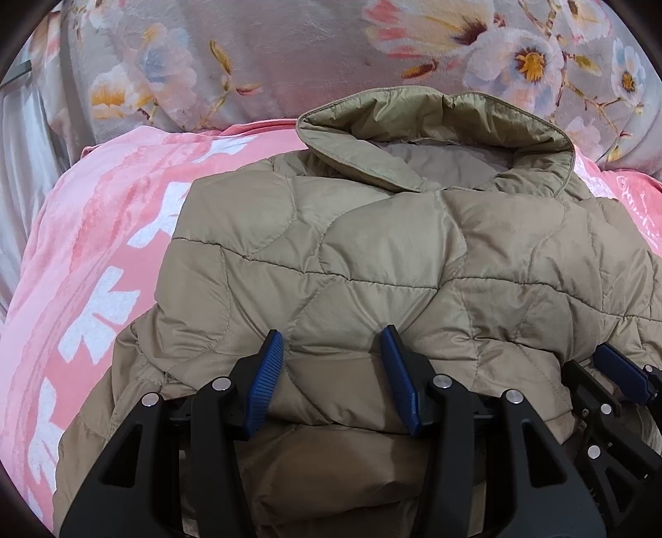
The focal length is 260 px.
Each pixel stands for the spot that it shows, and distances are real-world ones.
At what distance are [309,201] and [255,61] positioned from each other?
11.69 inches

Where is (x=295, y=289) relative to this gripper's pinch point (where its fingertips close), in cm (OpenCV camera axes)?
(-1.8, -2.5, 0.0)

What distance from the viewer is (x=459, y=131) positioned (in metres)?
0.212

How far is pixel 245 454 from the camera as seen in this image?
88 mm

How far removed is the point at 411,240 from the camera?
0.433 ft

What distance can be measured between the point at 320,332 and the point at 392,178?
0.113m

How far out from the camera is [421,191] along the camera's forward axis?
16.0 cm

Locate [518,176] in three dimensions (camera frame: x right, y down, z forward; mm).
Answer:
(160, -81, 164)

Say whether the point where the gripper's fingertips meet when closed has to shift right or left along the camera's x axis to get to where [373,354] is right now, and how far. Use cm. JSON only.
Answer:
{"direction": "right", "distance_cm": 2.0}

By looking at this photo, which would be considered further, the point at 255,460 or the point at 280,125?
the point at 280,125

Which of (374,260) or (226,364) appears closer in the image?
(226,364)

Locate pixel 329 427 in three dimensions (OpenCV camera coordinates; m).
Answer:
(-0.001, 0.070, 0.099)

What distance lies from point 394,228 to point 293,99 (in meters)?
0.325

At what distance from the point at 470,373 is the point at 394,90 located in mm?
241

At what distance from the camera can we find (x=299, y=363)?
116 millimetres

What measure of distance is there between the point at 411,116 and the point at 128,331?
29.7 centimetres

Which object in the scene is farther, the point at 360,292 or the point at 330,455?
the point at 360,292

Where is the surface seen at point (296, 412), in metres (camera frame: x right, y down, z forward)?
(-0.015, 0.064, 0.102)

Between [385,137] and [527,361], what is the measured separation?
0.232 metres

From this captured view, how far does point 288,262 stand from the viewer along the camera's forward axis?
13.8cm

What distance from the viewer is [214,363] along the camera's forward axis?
4.16 inches

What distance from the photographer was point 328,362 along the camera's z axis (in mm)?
114

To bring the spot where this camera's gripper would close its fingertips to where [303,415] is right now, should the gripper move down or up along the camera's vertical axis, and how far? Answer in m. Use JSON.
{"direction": "down", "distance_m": 0.030}

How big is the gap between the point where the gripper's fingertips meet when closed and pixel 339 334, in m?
0.014

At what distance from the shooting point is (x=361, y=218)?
0.148 metres

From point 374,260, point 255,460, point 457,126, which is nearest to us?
point 255,460

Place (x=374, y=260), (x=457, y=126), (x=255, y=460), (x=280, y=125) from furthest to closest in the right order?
1. (x=280, y=125)
2. (x=457, y=126)
3. (x=374, y=260)
4. (x=255, y=460)
